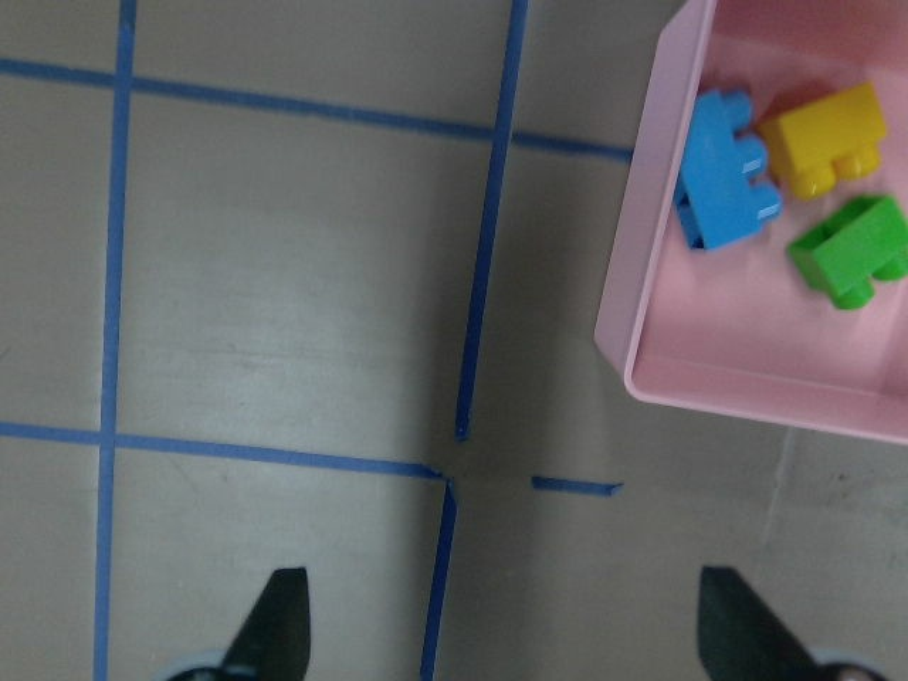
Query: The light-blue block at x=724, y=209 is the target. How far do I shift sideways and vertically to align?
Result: 155 millimetres right and 113 millimetres up, then it's aligned.
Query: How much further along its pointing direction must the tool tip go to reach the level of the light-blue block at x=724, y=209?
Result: Roughly 274 millimetres.
